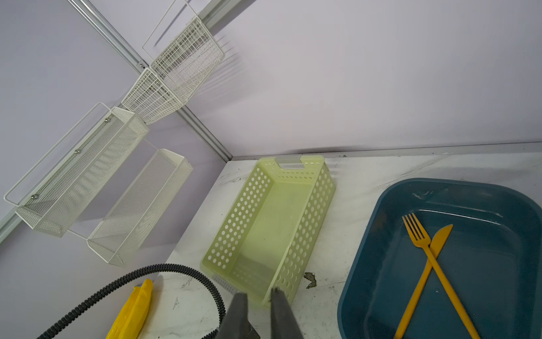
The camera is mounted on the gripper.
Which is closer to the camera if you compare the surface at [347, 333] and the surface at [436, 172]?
the surface at [347, 333]
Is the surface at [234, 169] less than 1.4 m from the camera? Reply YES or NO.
YES
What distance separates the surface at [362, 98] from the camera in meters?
0.448 m
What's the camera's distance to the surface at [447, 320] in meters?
0.283 m
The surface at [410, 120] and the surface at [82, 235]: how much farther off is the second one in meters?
0.151 m
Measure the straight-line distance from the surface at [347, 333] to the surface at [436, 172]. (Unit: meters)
0.288 m
